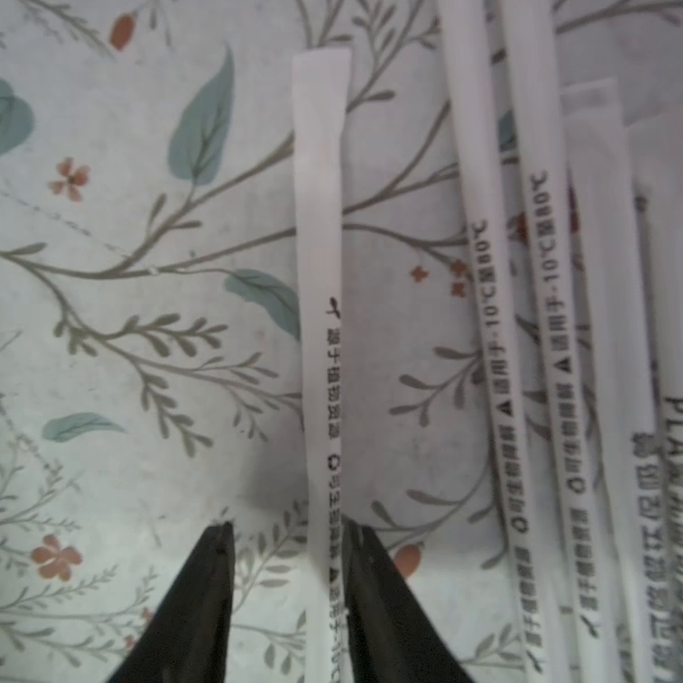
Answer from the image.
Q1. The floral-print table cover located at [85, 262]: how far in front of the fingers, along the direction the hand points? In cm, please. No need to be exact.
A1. 4 cm

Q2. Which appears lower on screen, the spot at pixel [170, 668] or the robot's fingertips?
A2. The spot at pixel [170, 668]

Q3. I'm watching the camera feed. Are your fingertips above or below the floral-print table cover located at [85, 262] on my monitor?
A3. Below

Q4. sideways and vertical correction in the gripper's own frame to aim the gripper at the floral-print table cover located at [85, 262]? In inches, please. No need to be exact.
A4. Left: 2 in and up: 2 in

